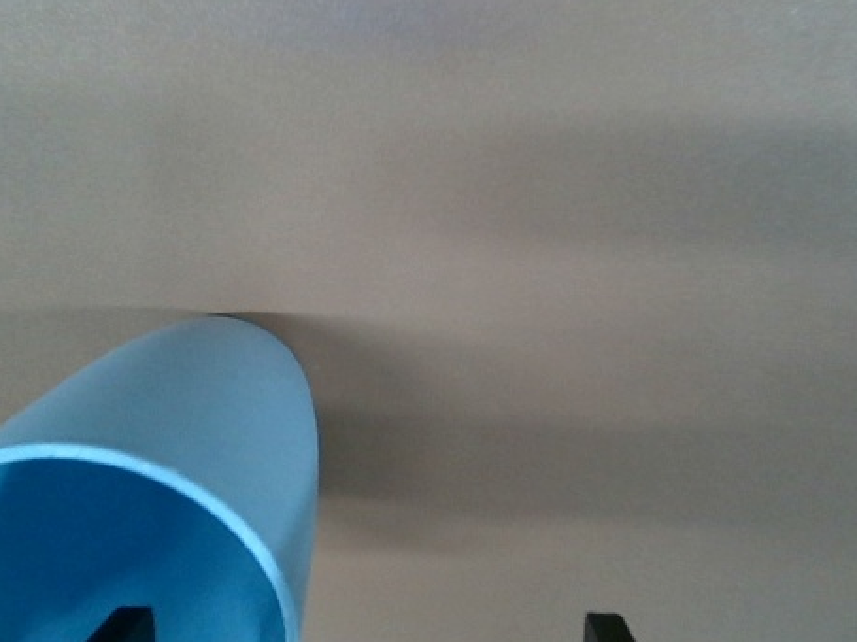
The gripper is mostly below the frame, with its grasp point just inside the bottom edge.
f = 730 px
How far is the fingertip position from the light-blue cup? In metres, please. -> 0.086 m
